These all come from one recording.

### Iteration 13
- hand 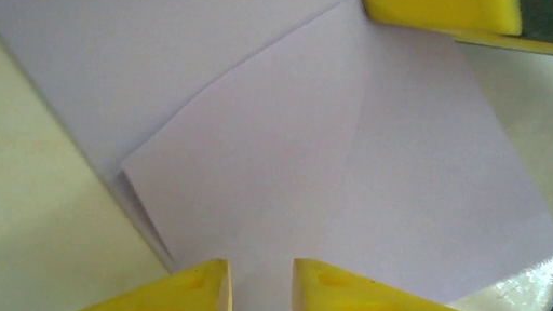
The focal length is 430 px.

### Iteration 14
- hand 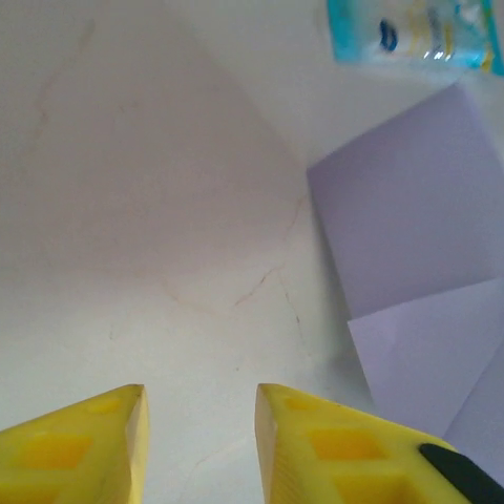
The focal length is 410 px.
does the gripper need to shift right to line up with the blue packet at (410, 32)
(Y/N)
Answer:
Y
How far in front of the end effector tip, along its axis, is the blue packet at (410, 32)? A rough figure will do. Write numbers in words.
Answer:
Twenty-nine centimetres
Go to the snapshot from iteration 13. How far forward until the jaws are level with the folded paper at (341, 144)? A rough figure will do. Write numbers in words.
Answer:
Five centimetres
